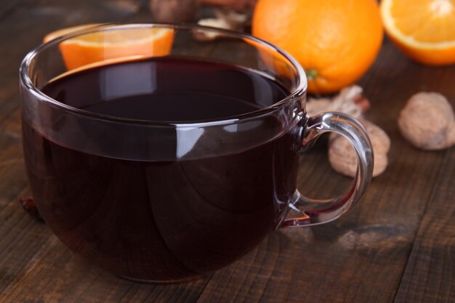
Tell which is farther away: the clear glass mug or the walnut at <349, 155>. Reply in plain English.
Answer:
When the clear glass mug and the walnut at <349, 155> are compared by camera distance, the farther is the walnut.
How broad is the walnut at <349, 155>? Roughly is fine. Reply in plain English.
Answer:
The real width of the walnut at <349, 155> is roughly 32 mm.
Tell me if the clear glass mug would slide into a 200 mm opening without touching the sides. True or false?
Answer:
true
